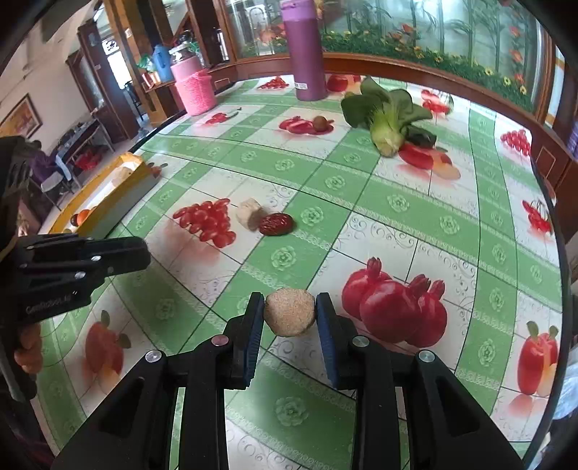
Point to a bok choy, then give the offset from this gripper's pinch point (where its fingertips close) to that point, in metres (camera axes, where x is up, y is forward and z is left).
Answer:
(387,123), offset (0.180, 0.094, -0.121)

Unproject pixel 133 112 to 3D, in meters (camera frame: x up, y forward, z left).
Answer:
(2.173, 2.616, 2.609)

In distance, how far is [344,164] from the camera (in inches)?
9.47

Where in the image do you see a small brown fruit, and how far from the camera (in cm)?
(320,123), 27.9 cm

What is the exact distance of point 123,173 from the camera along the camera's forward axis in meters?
0.288

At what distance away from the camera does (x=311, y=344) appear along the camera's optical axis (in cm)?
14.1

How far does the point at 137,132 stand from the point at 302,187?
4.101 m

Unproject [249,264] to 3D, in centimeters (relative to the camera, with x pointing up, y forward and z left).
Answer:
(-1.9, 18.5, 3.2)

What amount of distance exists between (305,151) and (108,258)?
244 millimetres

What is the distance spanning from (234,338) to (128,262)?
0.113 m

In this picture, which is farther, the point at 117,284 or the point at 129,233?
the point at 129,233

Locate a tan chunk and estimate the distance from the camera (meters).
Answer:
(249,213), 0.188 meters

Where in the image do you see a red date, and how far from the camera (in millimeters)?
(276, 224), 188 millimeters

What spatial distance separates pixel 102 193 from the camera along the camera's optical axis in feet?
1.066

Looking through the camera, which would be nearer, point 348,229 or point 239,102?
point 348,229

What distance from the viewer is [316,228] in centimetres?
19.5

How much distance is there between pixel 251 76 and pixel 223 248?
55.38 inches

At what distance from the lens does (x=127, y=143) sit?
2.685 meters

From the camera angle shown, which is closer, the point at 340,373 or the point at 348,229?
the point at 340,373

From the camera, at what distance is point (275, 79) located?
46.4cm

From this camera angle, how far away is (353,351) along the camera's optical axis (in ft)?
0.240
